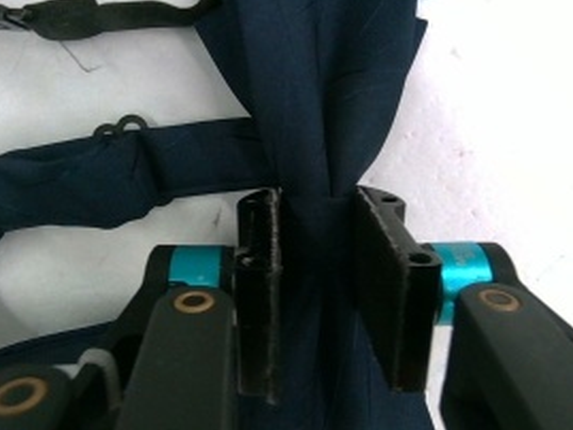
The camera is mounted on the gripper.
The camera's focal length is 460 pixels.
Question: What's the depth of point (256,77) in this frame? [centimeters] Answer in a sentence.
Answer: Seen from the camera, point (256,77) lies at a depth of 8.9 cm.

Question: the depth at point (73,333)? [centimeters] Answer in a sentence.
Answer: The distance from the camera to point (73,333) comes out to 10.4 cm.

Question: What distance separates the strap at (33,182) from the camera? [centimeters] Answer in a sentence.
Answer: Measured from the camera, the strap at (33,182) is 9.5 cm away.

Question: If I drew a straight line from point (67,18) to the strap at (33,182), how long would it be? [centimeters] Answer in a sentence.
Answer: The actual distance between point (67,18) and the strap at (33,182) is close to 3.6 cm.

Question: Estimate the distance between the camera and point (239,188). [centimeters] Tell me briefly.
Answer: From the lens, point (239,188) is about 10.2 cm away.

Question: At what distance from the camera does point (67,18) appear? [centimeters] Tell me briefly.
Answer: The distance from the camera to point (67,18) is 9.6 cm.

Question: How far away does point (184,13) sit from the point where this was shot? [centimeters] Tell me briefly.
Answer: Measured from the camera, point (184,13) is 10.0 cm away.

